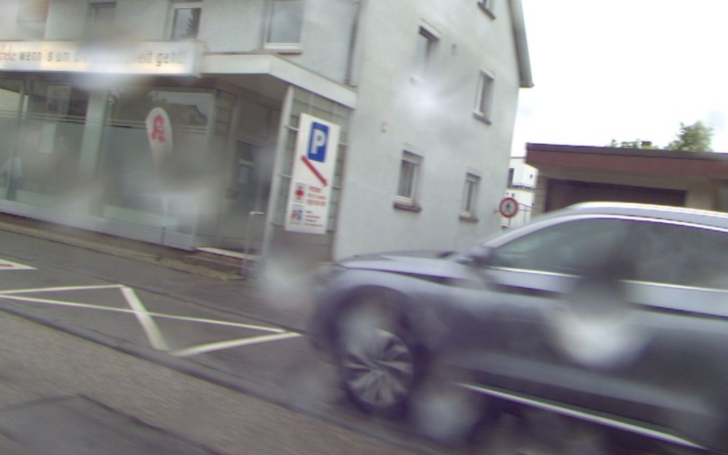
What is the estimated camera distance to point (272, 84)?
1206 cm

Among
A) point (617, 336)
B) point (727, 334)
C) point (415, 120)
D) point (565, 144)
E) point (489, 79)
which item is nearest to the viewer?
point (727, 334)

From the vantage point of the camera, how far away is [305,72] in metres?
11.9

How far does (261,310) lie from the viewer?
8485 millimetres

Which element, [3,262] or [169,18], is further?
[169,18]

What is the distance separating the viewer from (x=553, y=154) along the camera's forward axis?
1227 cm

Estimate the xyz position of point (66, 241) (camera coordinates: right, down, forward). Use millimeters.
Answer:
(-5464, 239, 12960)

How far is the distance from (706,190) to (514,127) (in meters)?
9.89

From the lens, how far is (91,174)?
14.0 m

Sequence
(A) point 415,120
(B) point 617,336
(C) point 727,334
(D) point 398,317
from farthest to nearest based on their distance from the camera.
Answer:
1. (A) point 415,120
2. (D) point 398,317
3. (B) point 617,336
4. (C) point 727,334

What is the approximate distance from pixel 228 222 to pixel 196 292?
570cm

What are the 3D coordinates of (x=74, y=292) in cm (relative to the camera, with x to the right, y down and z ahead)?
(-339, 73, 827)

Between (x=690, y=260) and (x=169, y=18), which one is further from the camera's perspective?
(x=169, y=18)

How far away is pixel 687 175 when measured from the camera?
1089 centimetres

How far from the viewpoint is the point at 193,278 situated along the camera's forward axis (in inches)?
412

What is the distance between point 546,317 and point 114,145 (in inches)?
444

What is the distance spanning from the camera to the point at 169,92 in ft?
46.7

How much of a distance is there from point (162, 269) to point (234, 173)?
2.61m

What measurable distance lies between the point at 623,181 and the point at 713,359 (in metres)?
9.04

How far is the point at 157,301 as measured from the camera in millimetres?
8381

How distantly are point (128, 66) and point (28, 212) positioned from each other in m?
4.43

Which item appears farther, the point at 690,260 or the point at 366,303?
the point at 366,303

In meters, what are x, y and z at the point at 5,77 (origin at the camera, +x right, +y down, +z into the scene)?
(-7.93, -3.21, 15.56)
